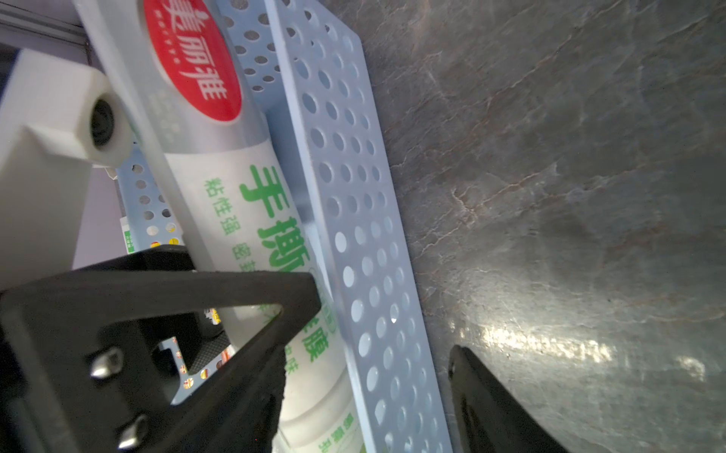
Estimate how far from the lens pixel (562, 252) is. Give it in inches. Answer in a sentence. Pixel (562, 252) has a depth from the camera of 4.9 inches.
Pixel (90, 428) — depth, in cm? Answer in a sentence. The range from the camera to pixel (90, 428) is 5.6 centimetres.
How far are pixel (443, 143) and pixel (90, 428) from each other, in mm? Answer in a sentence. Taking depth into account, pixel (443, 143) and pixel (90, 428) are 164 millimetres apart.
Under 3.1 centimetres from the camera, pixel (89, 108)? No.
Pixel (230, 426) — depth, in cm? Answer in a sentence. The z-distance from the camera to pixel (230, 426) is 6.2 centimetres.
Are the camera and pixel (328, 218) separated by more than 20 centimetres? No.
